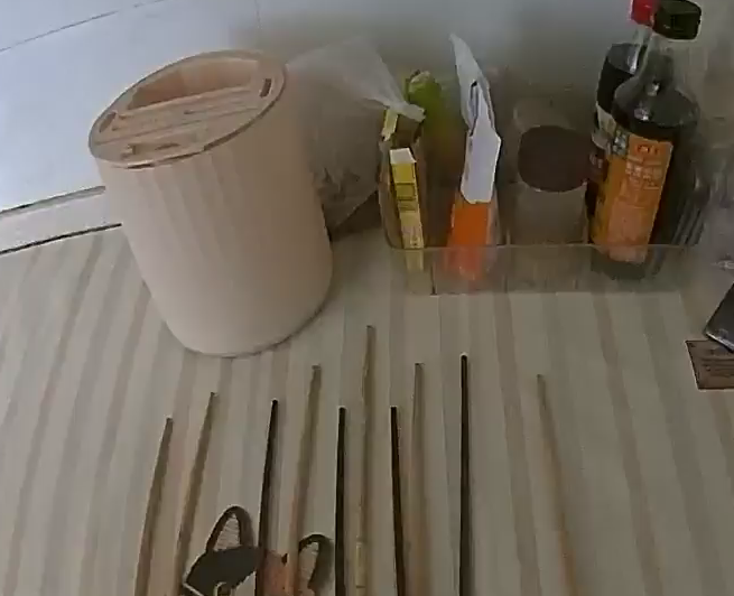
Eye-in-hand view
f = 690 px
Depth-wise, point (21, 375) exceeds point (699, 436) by 11 cm.
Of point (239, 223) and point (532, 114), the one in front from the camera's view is point (239, 223).
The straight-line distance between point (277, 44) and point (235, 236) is 18 cm.
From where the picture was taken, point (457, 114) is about 54 cm away.
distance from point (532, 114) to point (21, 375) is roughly 50 cm
